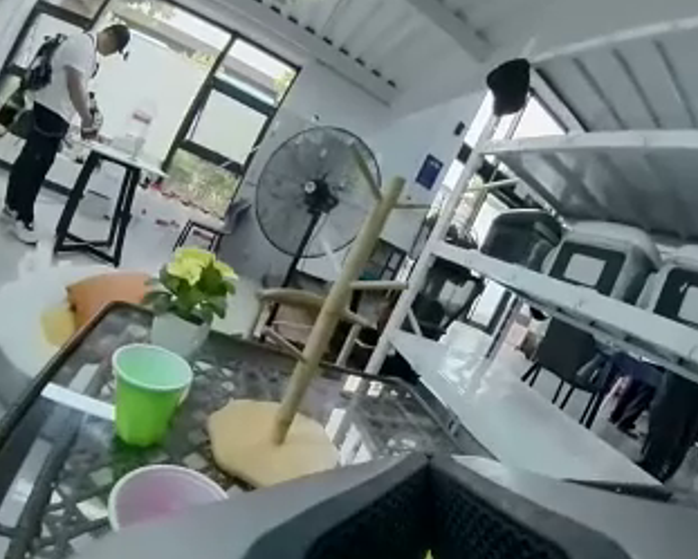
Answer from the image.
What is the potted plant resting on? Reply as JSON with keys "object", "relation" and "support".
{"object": "potted plant", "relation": "on", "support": "table"}
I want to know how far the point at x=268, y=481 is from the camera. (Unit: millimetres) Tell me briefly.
Its depth is about 309 millimetres.
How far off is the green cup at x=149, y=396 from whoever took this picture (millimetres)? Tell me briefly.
Close to 276 millimetres.
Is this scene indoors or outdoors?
Indoors
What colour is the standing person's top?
White
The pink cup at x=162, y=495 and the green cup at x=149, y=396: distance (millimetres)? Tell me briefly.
Straight line: 102 millimetres.
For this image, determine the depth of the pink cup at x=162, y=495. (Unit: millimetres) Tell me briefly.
Maybe 195 millimetres.
